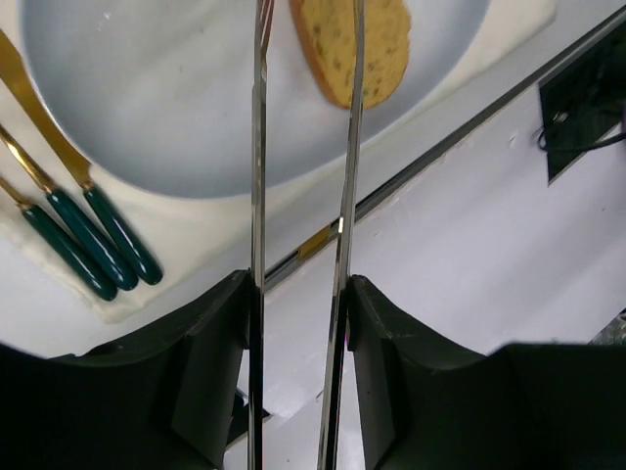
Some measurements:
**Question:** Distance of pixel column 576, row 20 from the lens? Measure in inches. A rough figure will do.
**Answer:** 15 inches.

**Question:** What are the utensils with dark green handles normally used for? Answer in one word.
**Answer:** Eating

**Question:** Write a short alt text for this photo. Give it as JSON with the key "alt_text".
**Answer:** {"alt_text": "A gripper held over a pale plate with a piece of bread-like food, beside gold utensils with dark green handles"}

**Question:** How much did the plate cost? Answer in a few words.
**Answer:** Can't tell from the photo.

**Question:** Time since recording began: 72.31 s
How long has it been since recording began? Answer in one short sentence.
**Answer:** It has been 72.31 s since recording began.

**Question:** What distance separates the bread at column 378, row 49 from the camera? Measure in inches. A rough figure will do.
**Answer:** 10 inches.

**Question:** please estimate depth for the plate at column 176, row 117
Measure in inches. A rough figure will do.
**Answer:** 10 inches.

